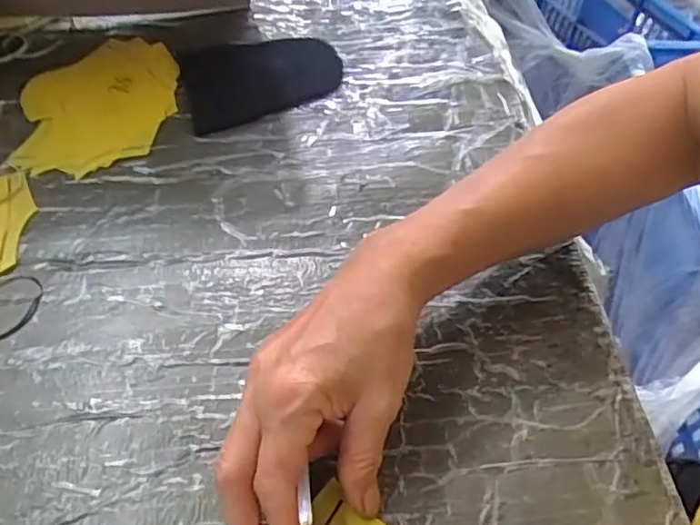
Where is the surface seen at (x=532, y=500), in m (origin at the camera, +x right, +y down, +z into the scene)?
(0.088, 0.115, 0.293)

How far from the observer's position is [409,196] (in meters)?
0.408

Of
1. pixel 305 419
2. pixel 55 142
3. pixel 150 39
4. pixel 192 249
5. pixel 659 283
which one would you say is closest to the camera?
pixel 305 419

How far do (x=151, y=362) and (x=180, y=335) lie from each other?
0.072 feet

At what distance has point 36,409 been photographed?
0.323m

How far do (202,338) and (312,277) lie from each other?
0.246 feet

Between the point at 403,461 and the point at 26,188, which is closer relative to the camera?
the point at 403,461

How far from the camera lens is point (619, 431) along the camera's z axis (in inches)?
12.28

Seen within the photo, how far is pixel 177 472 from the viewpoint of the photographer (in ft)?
0.998

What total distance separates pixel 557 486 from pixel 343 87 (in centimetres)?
32.2

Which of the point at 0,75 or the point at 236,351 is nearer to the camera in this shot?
the point at 236,351

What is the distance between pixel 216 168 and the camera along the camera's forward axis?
42.2 cm

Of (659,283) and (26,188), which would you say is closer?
(26,188)

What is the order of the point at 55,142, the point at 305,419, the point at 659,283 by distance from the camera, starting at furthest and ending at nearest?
the point at 659,283 → the point at 55,142 → the point at 305,419

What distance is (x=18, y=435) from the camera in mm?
314

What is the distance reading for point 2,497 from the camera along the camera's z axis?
0.296 meters

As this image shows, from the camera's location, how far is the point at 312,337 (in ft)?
0.888

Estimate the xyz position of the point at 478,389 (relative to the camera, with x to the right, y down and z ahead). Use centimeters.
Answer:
(7.0, 6.9, 32.8)

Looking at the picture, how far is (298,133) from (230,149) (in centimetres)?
5.1

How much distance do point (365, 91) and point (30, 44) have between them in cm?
28.1

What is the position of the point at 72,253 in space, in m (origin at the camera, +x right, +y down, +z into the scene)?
(-0.174, -0.005, 0.381)

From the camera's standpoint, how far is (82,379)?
332mm

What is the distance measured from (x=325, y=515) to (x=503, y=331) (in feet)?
0.464
